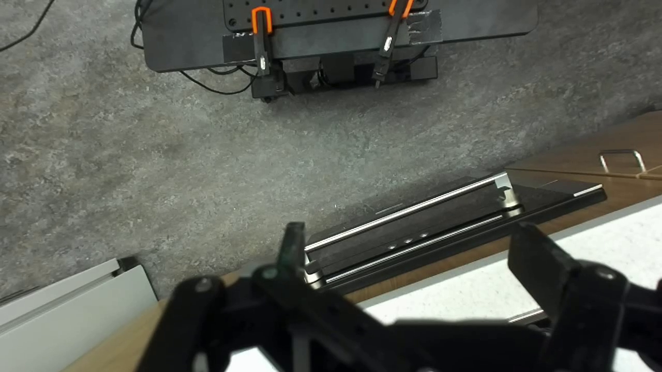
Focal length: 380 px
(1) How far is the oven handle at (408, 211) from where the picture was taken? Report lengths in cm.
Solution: The depth is 75.9 centimetres.
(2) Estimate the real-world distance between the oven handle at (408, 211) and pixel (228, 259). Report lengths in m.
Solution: Roughly 0.891 metres in a straight line.
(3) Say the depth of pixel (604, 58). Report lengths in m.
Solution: Roughly 1.241 metres.
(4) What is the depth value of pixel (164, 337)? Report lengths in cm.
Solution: Around 8.9 centimetres.
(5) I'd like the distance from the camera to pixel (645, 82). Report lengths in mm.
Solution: That's 1238 millimetres.
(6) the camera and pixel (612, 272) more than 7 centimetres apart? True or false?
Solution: True
